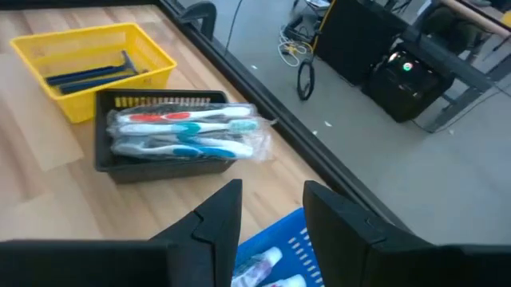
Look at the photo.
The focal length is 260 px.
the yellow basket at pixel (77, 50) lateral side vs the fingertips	Left
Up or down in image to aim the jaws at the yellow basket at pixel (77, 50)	Up
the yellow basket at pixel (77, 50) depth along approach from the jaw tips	27.7cm
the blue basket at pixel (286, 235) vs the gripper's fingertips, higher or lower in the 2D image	Lower
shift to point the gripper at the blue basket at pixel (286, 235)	Right by 2.6cm, down by 14.0cm
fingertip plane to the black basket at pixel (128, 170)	13.4cm
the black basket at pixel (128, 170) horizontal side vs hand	Left
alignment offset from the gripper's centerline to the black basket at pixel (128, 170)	Left by 13.4cm, down by 5.7cm
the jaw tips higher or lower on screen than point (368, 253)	Higher
